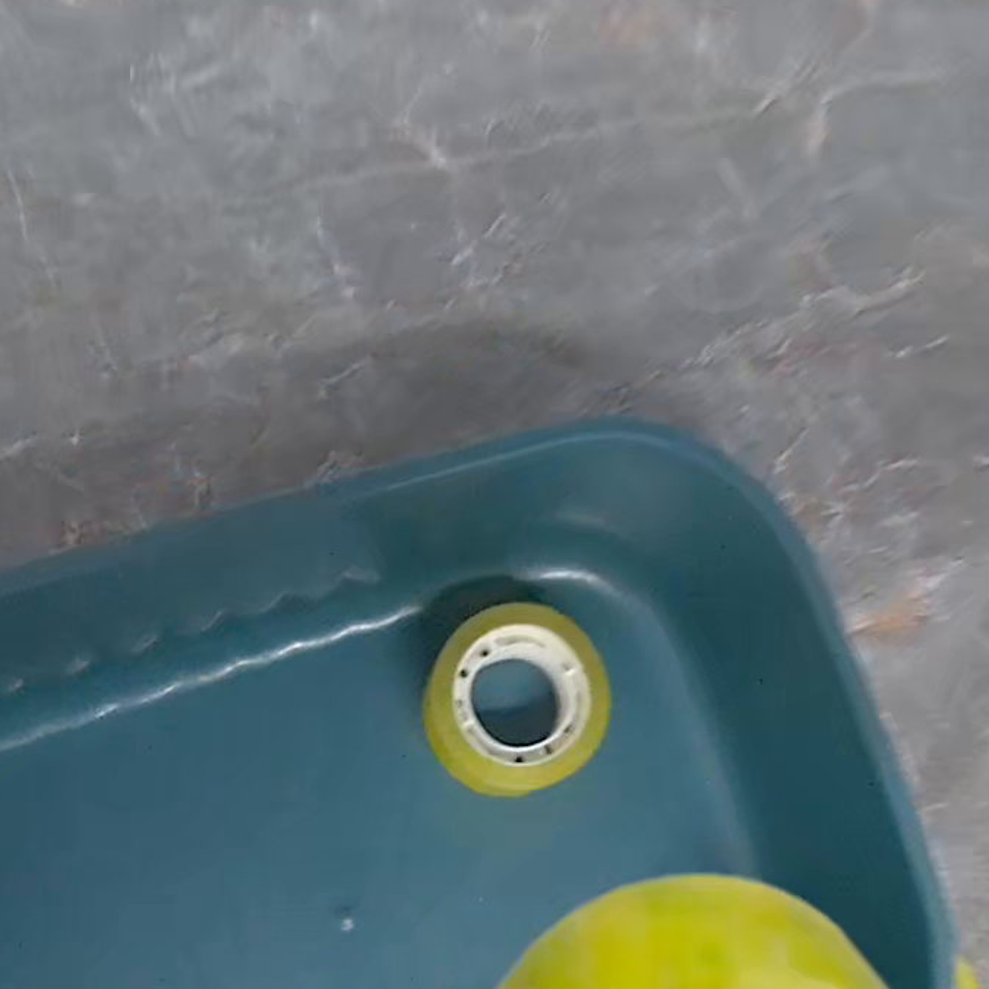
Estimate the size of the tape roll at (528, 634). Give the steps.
Physical size ≈ 4.7 cm
Opposite edges: (517, 603), (517, 795)
Apparent size = 795 - 603 = 192 px
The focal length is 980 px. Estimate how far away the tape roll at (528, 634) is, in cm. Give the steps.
Depth = focal length * physical size / apparent size = 980 * 4.7 / 192 = 24.0 cm
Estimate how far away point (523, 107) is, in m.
0.320
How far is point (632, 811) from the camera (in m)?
0.271
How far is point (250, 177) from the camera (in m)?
0.293
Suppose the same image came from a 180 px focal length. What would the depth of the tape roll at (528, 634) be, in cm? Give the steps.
Depth = focal length * physical size / apparent size = 180 * 4.7 / 192 = 4.4 cm
